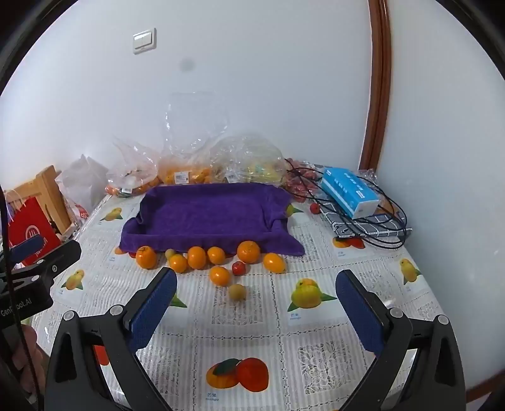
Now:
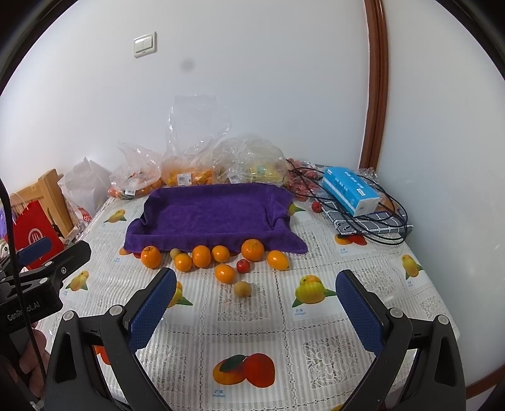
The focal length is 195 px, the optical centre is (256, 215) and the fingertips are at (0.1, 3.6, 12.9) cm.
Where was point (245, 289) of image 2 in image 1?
[240, 292]
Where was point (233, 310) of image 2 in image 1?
[227, 313]
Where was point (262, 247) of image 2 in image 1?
[258, 249]
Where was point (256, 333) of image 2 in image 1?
[250, 337]
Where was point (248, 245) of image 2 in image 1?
[244, 247]
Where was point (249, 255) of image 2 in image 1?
[245, 257]
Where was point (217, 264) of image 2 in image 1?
[212, 266]
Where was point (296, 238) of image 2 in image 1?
[294, 240]
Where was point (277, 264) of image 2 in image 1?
[273, 267]
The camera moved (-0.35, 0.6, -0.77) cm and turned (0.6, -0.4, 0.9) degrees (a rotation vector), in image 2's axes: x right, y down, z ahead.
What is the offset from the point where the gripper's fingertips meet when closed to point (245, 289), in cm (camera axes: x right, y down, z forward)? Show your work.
Same point in image 1: (240, 292)
Lens distortion: small
With the camera's turn undone = (240, 292) rotated by (-0.6, 0.4, -0.9) degrees = (243, 295)
Disparity in y = 295 - 289 = 6 px, too small to triangulate
Depth ~ 29.3 cm
Right of the camera ~ -1.7 cm
Down from the camera ~ 11.8 cm
From the fingertips = (right, down, depth) - fingertips = (-1.7, 11.8, 29.3) - (0.1, 3.6, 12.9) = (-1.8, 8.2, 16.4) cm
Is that point where the fingertips would close? no
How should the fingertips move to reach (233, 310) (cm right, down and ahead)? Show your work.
Same point in image 1: (227, 313)
Lens distortion: too large to triangulate
Depth ~ 27.4 cm
Right of the camera ~ -3.5 cm
Down from the camera ~ 14.7 cm
From the fingertips = (right, down, depth) - fingertips = (-3.5, 14.7, 27.4) - (0.1, 3.6, 12.9) = (-3.6, 11.1, 14.5) cm
Is that point where the fingertips would close? no
